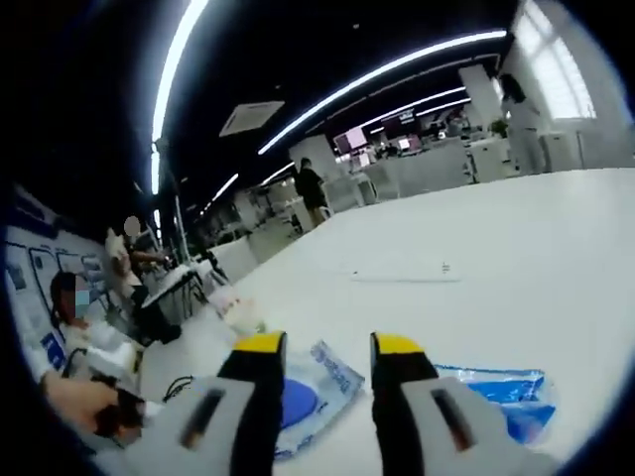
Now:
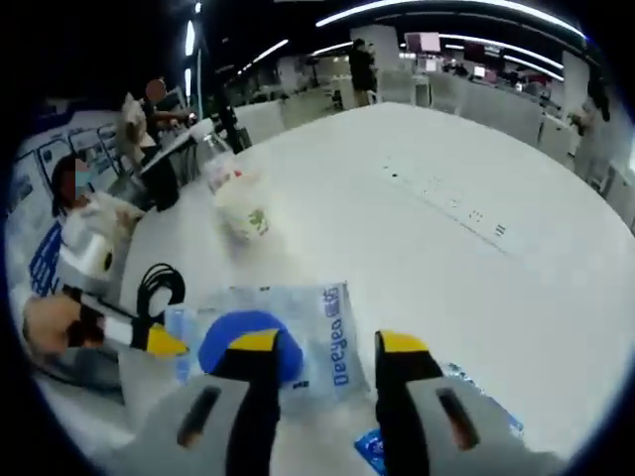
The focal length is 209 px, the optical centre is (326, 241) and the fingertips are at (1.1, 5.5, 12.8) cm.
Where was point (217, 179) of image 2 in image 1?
[223, 307]
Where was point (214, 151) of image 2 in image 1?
[215, 284]
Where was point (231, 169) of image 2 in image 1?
[233, 297]
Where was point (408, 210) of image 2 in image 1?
[374, 291]
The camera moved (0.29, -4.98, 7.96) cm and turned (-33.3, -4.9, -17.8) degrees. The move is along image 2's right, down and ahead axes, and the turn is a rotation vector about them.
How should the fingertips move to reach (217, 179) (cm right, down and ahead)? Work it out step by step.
Match in image 1: (223, 307)
Lens distortion: too large to triangulate
Estimated depth ~ 25.4 cm
Right of the camera ~ -15.2 cm
Down from the camera ~ -8.6 cm
From the fingertips = (right, down, depth) - fingertips = (-15.2, -8.6, 25.4) - (1.1, 5.5, 12.8) = (-16.3, -14.1, 12.6) cm
Between the fingers? no
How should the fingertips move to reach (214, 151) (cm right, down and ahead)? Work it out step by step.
Match in image 1: (215, 284)
Lens distortion: too large to triangulate
Estimated depth ~ 23.4 cm
Right of the camera ~ -15.2 cm
Down from the camera ~ -12.3 cm
From the fingertips = (right, down, depth) - fingertips = (-15.2, -12.3, 23.4) - (1.1, 5.5, 12.8) = (-16.3, -17.8, 10.6) cm
Between the fingers? no
